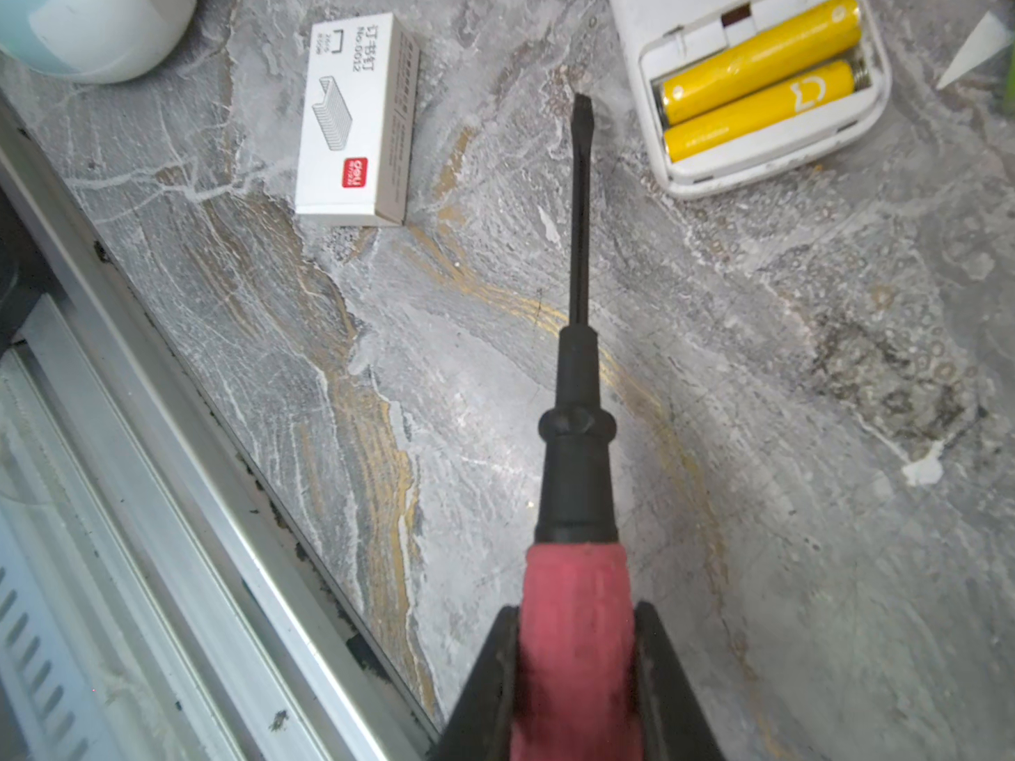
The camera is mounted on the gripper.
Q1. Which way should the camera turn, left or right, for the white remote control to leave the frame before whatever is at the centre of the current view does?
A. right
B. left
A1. B. left

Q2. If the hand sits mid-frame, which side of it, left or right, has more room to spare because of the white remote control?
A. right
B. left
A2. B. left

